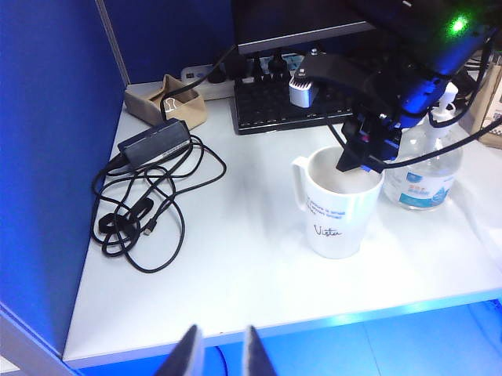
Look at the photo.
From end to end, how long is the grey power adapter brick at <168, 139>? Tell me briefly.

I'd guess 4 inches.

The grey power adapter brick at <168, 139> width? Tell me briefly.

That'd be about 2 inches.

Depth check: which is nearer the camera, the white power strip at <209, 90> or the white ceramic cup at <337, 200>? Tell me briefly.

Pretty sure it's the white ceramic cup.

